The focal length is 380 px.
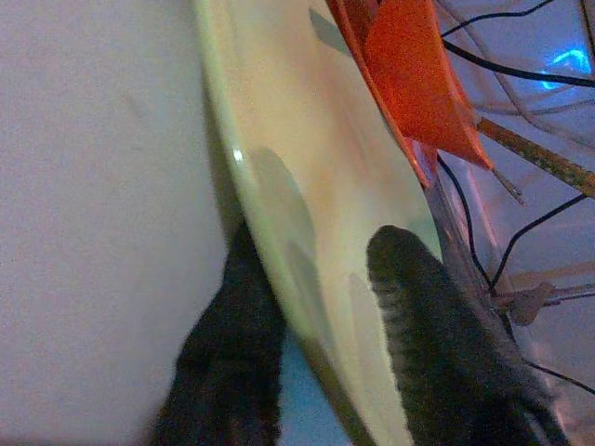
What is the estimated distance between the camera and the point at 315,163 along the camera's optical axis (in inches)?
4.78

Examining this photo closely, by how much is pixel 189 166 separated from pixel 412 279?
2.05 inches

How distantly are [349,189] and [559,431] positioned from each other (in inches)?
3.93

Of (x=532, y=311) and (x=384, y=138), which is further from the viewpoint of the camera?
(x=532, y=311)

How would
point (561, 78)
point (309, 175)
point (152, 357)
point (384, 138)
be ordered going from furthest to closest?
point (561, 78) > point (384, 138) > point (309, 175) > point (152, 357)

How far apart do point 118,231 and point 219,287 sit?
20 mm

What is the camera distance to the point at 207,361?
0.061 metres

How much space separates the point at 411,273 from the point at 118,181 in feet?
0.192

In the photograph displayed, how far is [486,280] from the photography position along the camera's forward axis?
21.80 inches

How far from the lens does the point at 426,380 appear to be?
0.065 m

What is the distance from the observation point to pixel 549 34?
0.389 meters

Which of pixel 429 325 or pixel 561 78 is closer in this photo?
pixel 429 325

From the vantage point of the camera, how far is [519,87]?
0.428 metres

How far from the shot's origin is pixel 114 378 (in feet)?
0.200

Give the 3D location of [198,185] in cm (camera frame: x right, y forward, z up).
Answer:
(-2.2, 8.1, 0.9)

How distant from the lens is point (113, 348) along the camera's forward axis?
0.062 metres

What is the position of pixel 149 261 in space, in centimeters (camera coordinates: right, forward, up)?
(-2.7, 6.8, -0.6)

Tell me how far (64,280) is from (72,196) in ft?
0.044

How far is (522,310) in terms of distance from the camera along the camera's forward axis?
498 mm

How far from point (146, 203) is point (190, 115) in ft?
0.081

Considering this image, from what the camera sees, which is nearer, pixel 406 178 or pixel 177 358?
pixel 177 358

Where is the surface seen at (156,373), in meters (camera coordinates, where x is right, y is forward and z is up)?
(-0.024, 0.063, -0.024)

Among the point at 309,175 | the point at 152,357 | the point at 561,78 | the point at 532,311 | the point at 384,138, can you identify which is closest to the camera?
the point at 152,357
